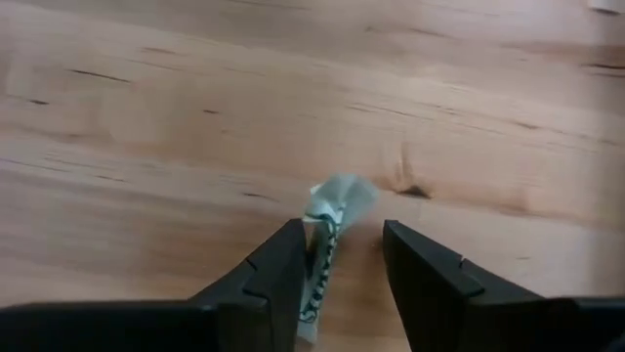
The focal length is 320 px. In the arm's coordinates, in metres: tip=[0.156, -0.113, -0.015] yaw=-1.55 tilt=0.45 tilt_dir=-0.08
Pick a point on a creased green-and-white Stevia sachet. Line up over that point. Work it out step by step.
Creased green-and-white Stevia sachet: pixel (344, 197)
Going straight down, the gripper lands at: (347, 229)
Error right in the picture ≈ -0.001 m
Error up in the picture ≈ 0.012 m
Picture right, in the arm's axes = (cos(yaw), sin(yaw)) = (cos(-1.55), sin(-1.55)) = (0.021, -1.000)
Picture up, in the arm's axes = (-sin(yaw), cos(yaw)) = (1.000, 0.021)
Move = error right × picture right + error up × picture up = -0.001 × (0.021, -1.000) + 0.012 × (1.000, 0.021) = (0.012, 0.001) m
Target = tip + move = (0.156, -0.113) + (0.012, 0.001) = (0.168, -0.112) m
Length of the move = √(0.012² + 0.001²) = 0.012 m
Lined up before the move (within 0.02 m)? 0.012 < 0.02, so yes
